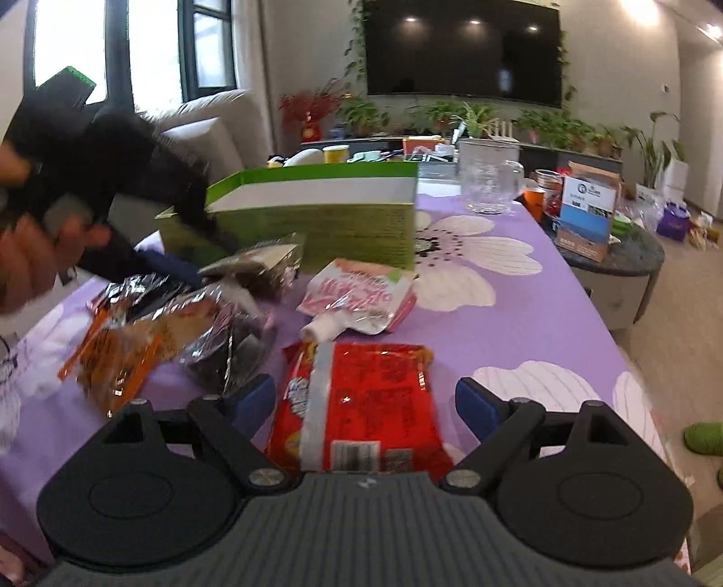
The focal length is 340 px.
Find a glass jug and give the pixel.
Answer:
(490, 181)

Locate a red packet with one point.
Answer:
(361, 397)

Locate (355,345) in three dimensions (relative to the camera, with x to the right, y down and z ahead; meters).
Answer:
(-0.006, 0.023, 0.176)

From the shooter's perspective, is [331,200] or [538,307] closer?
[538,307]

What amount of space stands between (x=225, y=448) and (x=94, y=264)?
20.9 centimetres

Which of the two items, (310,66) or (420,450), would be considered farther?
(310,66)

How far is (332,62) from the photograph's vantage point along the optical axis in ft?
6.927

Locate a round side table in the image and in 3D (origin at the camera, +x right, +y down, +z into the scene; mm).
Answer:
(632, 258), at (720, -117, 694)

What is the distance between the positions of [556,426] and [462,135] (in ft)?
4.672

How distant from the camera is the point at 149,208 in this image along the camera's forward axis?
2.551ft

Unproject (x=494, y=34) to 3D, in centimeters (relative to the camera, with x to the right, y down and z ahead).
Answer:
(96.2, -200.8, 178.7)

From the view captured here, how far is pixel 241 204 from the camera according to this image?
47.8 centimetres

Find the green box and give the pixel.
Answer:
(316, 225)

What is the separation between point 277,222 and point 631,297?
0.897 metres

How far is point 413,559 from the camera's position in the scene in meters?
0.037

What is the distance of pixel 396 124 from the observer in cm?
232.6

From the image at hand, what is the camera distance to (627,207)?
5.932ft

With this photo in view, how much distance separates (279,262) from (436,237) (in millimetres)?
184

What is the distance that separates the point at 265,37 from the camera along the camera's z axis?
188.1cm

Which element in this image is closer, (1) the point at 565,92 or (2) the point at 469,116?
(2) the point at 469,116

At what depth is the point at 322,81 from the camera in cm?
220.2

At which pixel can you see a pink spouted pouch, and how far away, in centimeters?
(361, 293), 22.8 centimeters
